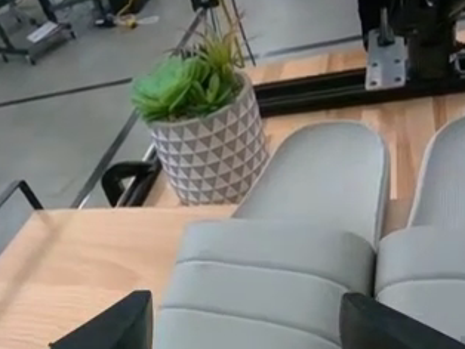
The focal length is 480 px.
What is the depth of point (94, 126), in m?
2.80
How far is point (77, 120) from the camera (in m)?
2.93
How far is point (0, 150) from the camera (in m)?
2.96
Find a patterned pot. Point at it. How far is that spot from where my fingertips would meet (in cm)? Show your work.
Where the fingertips would meet: pixel (248, 311), depth ≈ 11.0 cm
Patterned pot: pixel (211, 147), depth ≈ 51.8 cm
Ahead = object depth − fingertip depth = 51.8 − 11.0 = 40.8 cm
Right of the fingertips ≈ -0.3 cm
Down from the fingertips ≈ -10.6 cm
Distance = √(ahead² + right² + down²) = √(40.8² + (-0.3)² + (-10.6)²) = 42.2 cm
